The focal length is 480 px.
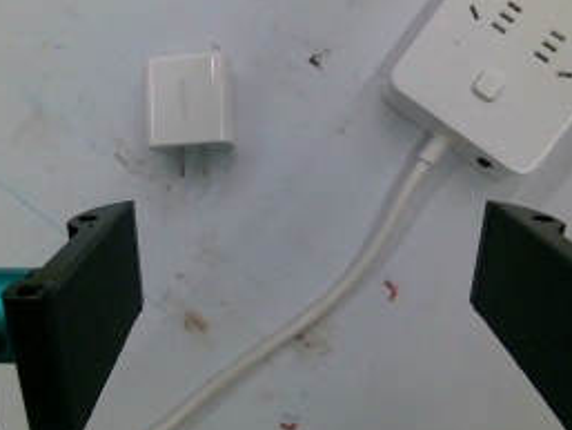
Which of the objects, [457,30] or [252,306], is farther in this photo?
[252,306]

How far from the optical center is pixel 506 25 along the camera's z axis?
0.245m

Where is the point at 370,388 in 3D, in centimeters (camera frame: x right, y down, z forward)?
(4.7, 9.7, 27.0)

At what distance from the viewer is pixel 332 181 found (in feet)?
0.903

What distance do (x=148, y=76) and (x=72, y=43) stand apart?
0.208 feet

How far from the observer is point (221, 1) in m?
0.283

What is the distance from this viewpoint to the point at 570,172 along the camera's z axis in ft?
0.881

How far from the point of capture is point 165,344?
277 millimetres

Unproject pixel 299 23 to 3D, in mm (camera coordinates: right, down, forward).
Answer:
(7, -110, 280)

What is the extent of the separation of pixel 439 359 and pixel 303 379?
0.076 m

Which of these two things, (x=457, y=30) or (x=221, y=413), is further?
(x=221, y=413)

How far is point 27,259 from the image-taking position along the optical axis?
283mm

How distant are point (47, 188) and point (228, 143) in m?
0.115

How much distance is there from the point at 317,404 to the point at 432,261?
0.103 m

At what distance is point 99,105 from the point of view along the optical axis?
0.285 m

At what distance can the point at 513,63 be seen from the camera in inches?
9.61
